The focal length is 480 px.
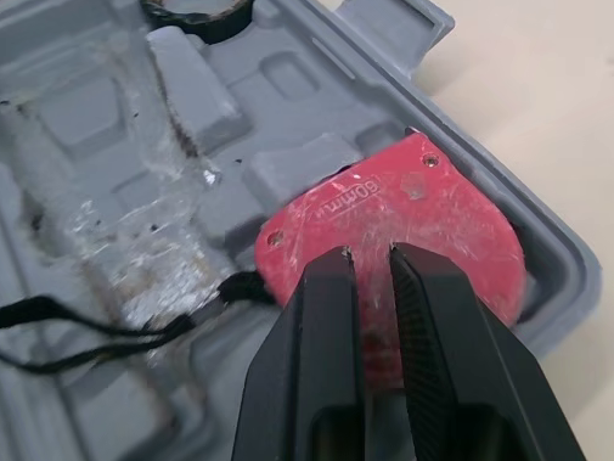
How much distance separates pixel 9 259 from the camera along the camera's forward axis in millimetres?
125

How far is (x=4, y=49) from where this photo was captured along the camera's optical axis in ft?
0.58

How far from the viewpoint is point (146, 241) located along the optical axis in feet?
0.44

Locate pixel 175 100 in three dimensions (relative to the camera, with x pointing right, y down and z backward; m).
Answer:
(-0.042, -0.042, -0.154)

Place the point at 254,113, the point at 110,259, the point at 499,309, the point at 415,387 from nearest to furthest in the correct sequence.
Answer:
the point at 415,387 < the point at 499,309 < the point at 110,259 < the point at 254,113

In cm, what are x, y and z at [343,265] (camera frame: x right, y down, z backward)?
(0.7, 0.7, -9.3)

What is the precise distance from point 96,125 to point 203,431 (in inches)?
4.16

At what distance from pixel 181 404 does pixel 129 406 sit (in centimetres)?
1.2

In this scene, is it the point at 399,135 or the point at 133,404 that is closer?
the point at 133,404

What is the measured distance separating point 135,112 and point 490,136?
12.0cm

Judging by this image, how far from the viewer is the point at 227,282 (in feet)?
0.41

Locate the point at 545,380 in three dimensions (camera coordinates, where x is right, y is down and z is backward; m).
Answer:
(0.032, 0.020, -0.063)

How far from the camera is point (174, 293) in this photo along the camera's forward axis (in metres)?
0.12

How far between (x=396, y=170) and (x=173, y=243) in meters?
0.06

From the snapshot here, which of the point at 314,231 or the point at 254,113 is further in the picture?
the point at 254,113

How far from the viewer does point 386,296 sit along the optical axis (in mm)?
104

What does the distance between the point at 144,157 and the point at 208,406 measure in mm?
81

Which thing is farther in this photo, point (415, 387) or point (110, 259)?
point (110, 259)

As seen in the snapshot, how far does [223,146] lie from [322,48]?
51 mm

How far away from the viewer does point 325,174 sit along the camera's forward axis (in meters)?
0.13

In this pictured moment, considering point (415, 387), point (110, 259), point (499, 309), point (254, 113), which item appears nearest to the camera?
point (415, 387)

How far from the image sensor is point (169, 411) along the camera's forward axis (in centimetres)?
11.1

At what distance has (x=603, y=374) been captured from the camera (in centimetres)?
11.3
